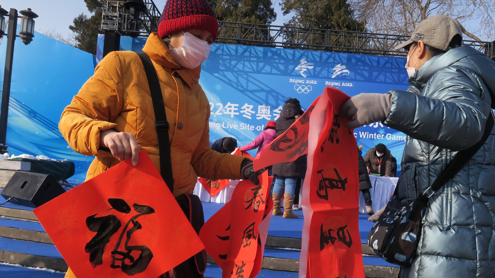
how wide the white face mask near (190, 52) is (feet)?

0.5 ft.

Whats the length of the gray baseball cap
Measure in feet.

0.7 ft.

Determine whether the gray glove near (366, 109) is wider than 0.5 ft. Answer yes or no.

No.

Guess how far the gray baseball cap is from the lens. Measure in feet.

4.9 ft.

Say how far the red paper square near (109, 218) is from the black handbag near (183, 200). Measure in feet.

0.8 ft.

